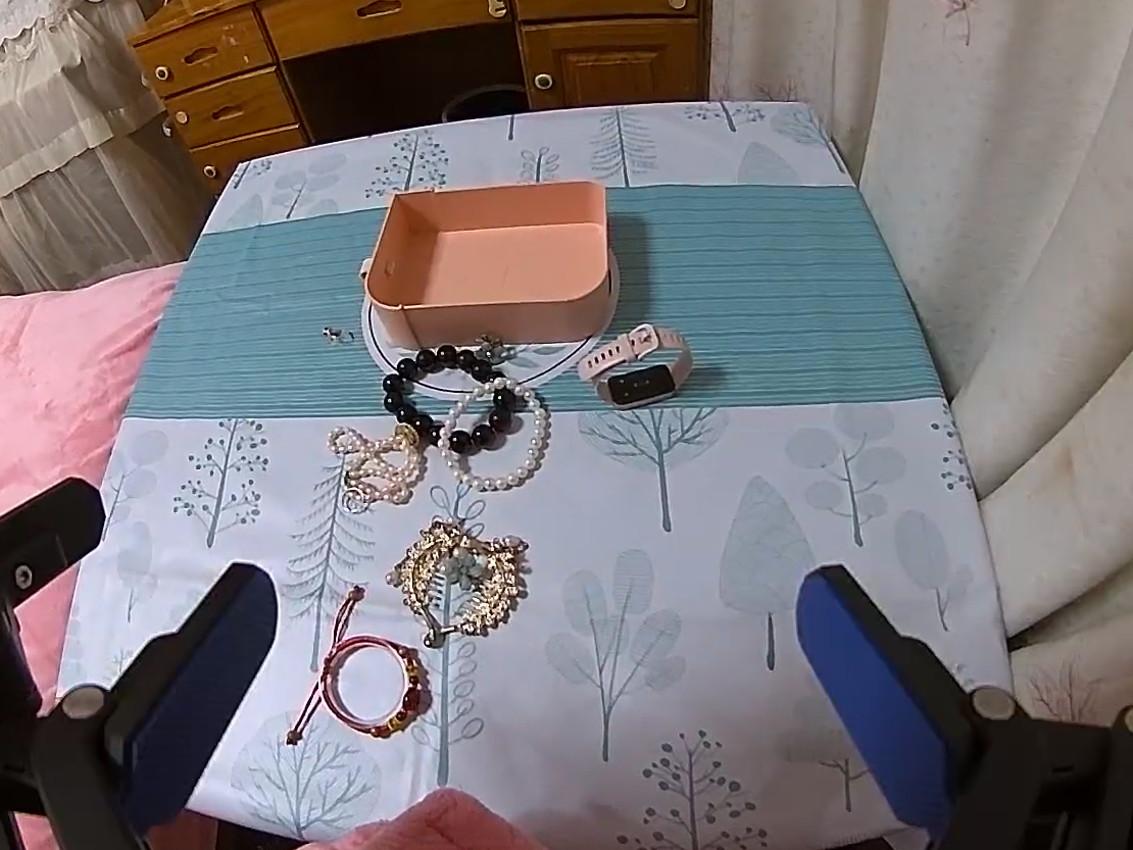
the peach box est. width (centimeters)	19.1
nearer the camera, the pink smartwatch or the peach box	pink smartwatch
